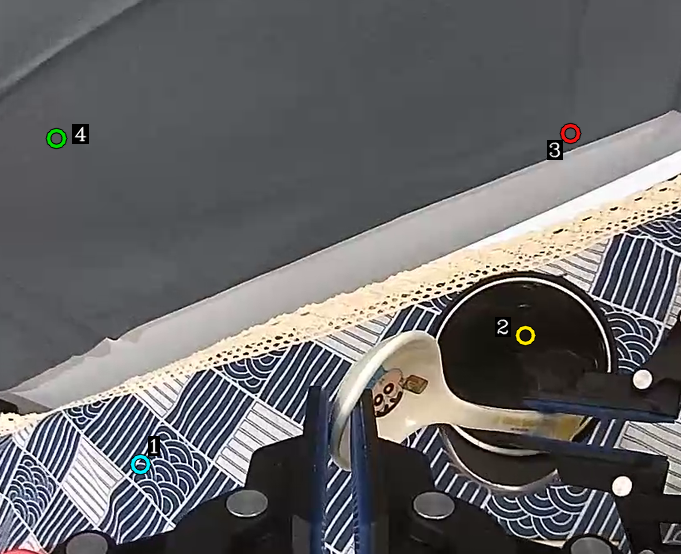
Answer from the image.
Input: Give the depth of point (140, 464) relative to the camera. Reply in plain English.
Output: Around 462 millimetres.
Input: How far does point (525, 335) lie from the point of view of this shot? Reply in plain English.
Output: Estimated at 276 millimetres.
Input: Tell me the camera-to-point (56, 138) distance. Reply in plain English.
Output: Estimated at 307 millimetres.
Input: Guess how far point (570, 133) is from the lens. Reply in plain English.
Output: Depth: 448 millimetres.
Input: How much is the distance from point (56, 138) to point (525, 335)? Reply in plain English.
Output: 328 millimetres or so.
